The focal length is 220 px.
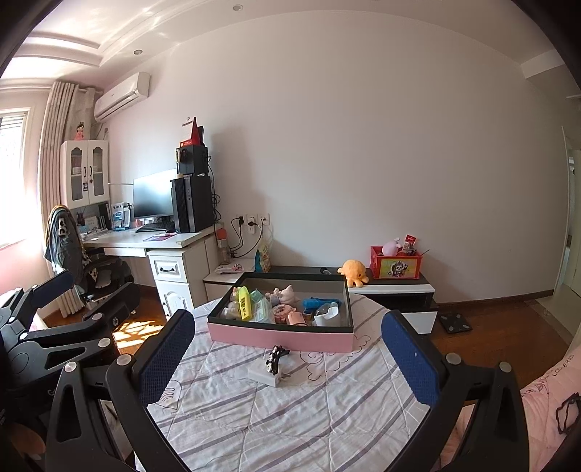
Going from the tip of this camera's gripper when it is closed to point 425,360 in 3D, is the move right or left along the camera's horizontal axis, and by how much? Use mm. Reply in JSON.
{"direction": "right", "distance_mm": 54}

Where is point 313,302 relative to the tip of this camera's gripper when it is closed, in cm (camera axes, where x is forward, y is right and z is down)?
(35.8, 5.9, 8.5)

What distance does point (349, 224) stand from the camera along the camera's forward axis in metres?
1.496

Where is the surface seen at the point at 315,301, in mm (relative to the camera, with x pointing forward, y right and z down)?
(493, 65, 118)

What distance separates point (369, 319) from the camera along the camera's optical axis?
18.13 inches

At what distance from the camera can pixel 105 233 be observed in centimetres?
170.6

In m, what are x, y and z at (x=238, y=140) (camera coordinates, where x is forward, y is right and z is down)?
(1.473, -0.352, -0.787)

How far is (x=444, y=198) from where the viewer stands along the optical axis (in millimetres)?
1308

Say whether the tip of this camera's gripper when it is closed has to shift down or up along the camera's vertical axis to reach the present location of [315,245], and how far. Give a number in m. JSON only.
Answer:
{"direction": "up", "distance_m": 0.060}

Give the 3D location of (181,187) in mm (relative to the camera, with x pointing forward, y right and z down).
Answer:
(1275, -669, -388)

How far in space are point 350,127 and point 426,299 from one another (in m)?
1.223

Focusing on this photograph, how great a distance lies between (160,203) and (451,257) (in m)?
2.315

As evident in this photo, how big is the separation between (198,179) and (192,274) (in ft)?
2.041

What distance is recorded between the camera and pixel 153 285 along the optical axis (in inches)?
79.59

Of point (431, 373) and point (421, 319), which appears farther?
point (421, 319)

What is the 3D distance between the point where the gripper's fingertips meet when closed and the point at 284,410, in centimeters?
23.1

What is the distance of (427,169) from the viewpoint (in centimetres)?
128.5

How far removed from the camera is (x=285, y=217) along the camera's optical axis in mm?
1562

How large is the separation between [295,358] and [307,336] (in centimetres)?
4.8

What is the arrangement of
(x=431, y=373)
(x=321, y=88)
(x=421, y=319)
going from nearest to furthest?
(x=431, y=373), (x=421, y=319), (x=321, y=88)

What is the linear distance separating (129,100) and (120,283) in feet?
5.725

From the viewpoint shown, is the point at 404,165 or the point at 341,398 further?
the point at 404,165

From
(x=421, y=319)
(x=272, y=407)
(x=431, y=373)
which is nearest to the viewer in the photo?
(x=431, y=373)

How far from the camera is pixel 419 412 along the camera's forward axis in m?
0.211

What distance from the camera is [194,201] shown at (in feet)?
4.361

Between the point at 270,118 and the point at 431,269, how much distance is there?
1640 millimetres

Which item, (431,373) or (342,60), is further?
(342,60)
